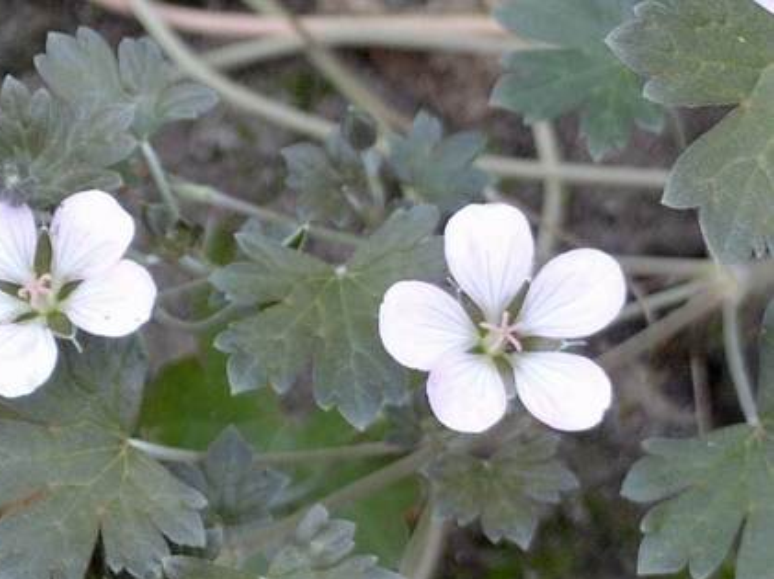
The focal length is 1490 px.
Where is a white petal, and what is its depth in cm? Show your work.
Pixel: (489, 254)
Opposite edges: (484, 204), (497, 322)
Size in the image = sqrt((497 - 484)^2 + (322 - 204)^2) = 119 px
True size: about 1.1 cm
Depth = focal length * true size / size in the image = 1490 * 1.1 / 119 = 13.8 cm
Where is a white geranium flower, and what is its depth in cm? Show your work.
Pixel: (506, 326)
Opposite edges: (385, 296), (607, 377)
Size in the image = sqrt((607 - 385)^2 + (377 - 296)^2) = 236 px
True size: about 2.1 cm
Depth = focal length * true size / size in the image = 1490 * 2.1 / 236 = 13.3 cm
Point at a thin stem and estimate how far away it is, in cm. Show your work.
Pixel: (738, 361)
Opposite edges: (727, 298), (751, 425)
Size in the image = sqrt((751 - 727)^2 + (425 - 298)^2) = 129 px
True size: about 1.4 cm
Depth = focal length * true size / size in the image = 1490 * 1.4 / 129 = 16.2 cm
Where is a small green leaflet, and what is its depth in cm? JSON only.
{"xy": [68, 476], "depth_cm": 14.3}
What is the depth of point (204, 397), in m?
0.180
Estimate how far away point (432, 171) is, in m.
0.166
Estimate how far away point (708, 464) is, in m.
0.146
